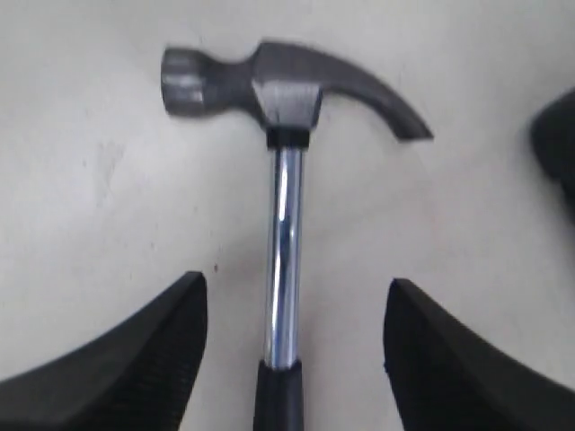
Where do I need to move, side to side and up and down, to be pointing at the hammer (inches)?
0.1 in left and 2.2 in up, roughly.
How far does the camera sit from the hammer (inches)?
6.1 in or so.
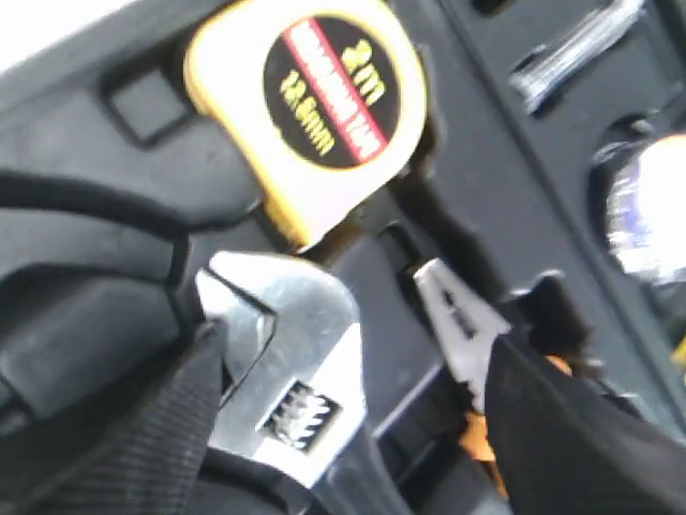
Where do I need to move, side to side and up and down, to be pointing at the toolbox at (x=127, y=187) (inches)?
2.1 in left and 1.6 in up, roughly.
How far does the camera sit from the toolbox (inches)?
5.0 in or so.
